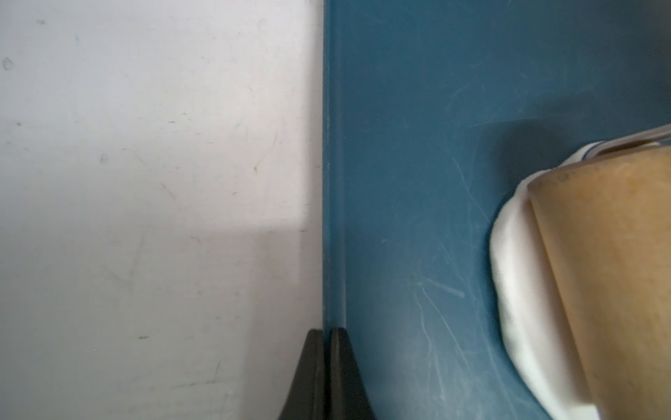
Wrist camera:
<question>Suppose the gripper grabbed at its current spot and missed the dough located at <516, 290>; from the camera's view, was the dough located at <516, 290> to the right or left of the miss?</question>
<answer>Right</answer>
<question>If someone crossed the dough located at <516, 290> over to the gripper's opposite side, would it move right or left as seen by the camera?</question>
<answer>Left</answer>
